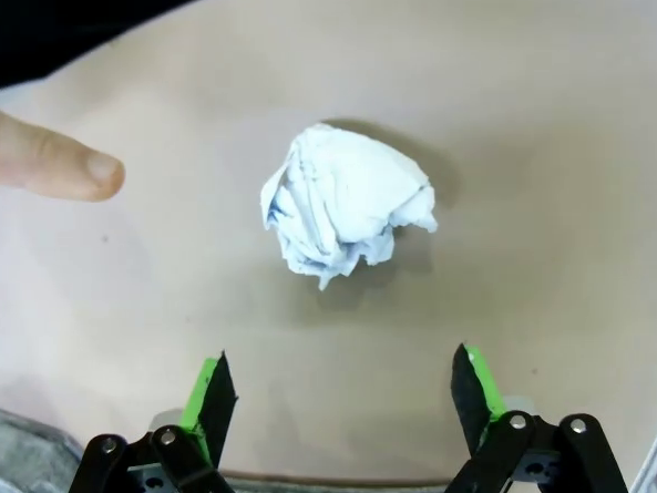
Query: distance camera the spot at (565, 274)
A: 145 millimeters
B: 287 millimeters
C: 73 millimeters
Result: A
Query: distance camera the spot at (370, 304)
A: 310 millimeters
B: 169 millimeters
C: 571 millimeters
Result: B
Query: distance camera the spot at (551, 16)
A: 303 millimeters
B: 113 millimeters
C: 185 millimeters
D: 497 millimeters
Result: B
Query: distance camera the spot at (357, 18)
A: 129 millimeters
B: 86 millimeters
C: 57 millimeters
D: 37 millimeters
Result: A
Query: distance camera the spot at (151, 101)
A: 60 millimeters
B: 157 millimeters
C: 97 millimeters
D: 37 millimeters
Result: B
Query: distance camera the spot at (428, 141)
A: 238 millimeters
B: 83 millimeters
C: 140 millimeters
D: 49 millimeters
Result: C
